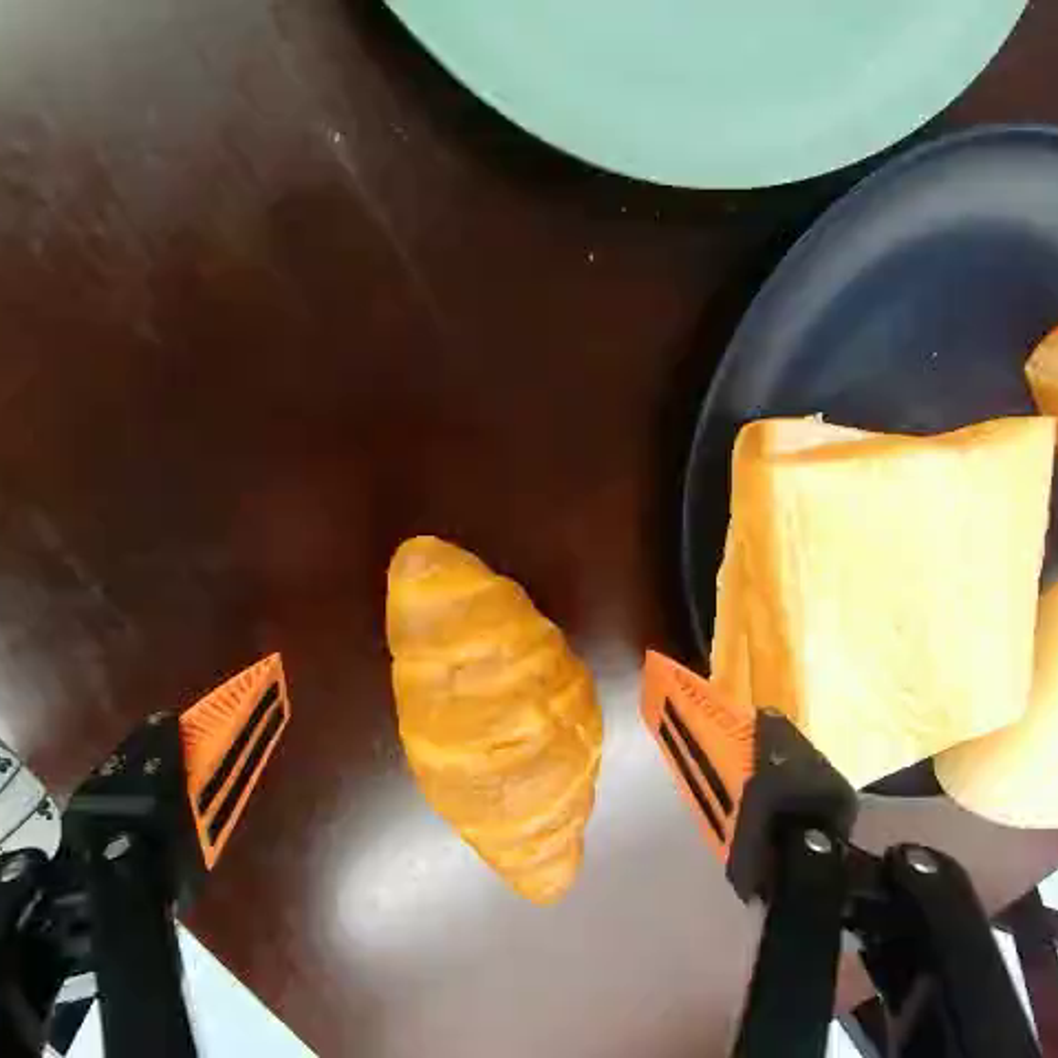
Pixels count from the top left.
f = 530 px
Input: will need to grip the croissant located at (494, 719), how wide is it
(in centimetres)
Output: 6.6 centimetres
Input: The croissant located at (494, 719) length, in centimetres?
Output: 12.0 centimetres
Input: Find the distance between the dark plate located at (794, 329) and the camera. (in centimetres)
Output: 17.7 centimetres
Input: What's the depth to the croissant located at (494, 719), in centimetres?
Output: 15.8 centimetres
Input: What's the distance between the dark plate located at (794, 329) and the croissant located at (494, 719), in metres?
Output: 0.164 metres
